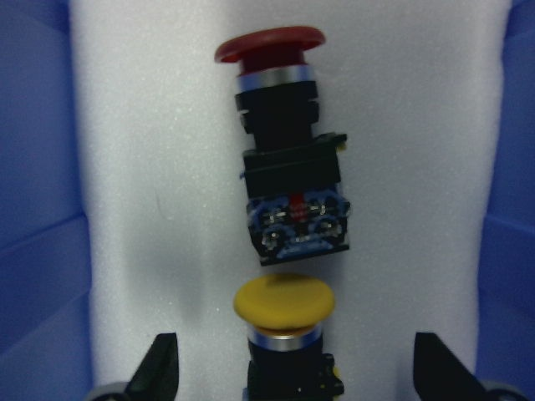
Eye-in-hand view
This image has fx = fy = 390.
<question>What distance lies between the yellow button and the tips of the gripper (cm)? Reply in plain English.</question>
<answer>I'd put it at 2.6 centimeters.</answer>
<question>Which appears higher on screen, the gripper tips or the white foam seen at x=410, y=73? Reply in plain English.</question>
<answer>The white foam seen at x=410, y=73 is higher in the frame.</answer>
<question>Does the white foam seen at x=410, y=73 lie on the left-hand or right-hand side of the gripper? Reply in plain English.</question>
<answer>right</answer>
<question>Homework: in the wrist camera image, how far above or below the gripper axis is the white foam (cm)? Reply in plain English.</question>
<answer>Nudge it 10.9 centimeters up.</answer>
